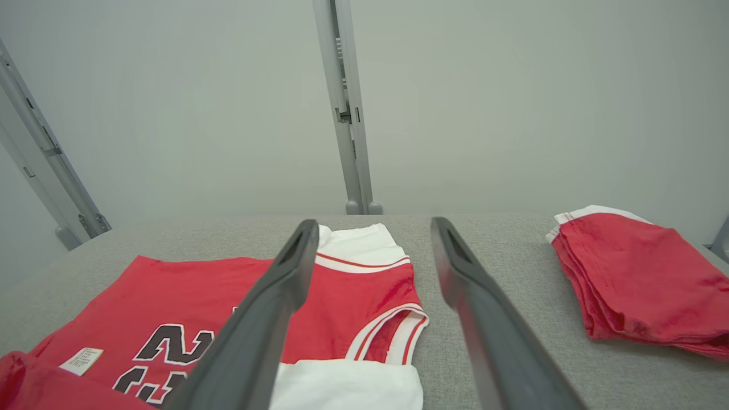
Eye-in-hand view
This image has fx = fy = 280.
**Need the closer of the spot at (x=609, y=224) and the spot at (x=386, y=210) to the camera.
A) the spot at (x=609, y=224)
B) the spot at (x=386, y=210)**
A)

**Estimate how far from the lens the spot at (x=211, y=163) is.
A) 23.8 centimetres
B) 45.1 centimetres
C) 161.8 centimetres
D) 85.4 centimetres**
D)

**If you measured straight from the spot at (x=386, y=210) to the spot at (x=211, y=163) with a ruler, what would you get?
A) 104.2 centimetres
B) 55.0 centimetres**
B)

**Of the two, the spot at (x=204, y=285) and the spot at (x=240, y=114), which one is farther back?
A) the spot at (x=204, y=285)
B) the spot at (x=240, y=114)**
B)

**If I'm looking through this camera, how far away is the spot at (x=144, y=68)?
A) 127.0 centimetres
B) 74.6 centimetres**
B)

